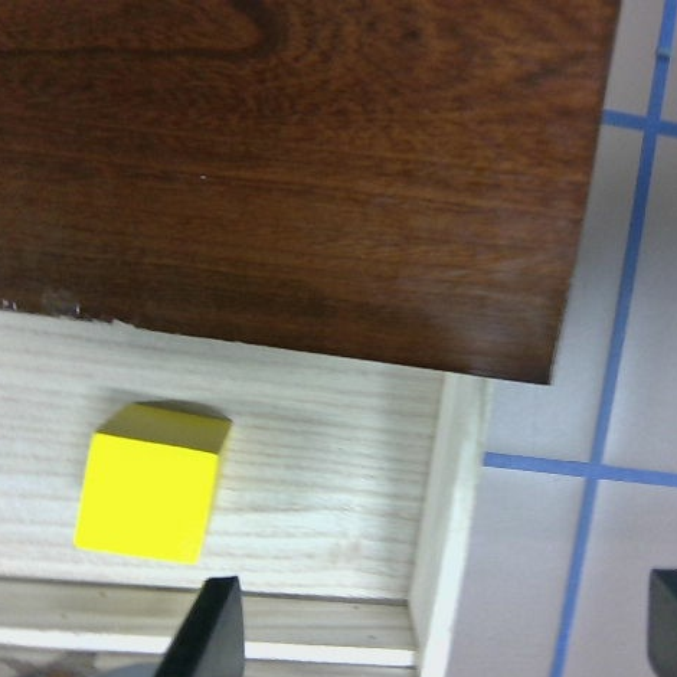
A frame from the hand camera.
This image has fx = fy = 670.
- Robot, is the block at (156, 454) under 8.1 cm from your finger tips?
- no
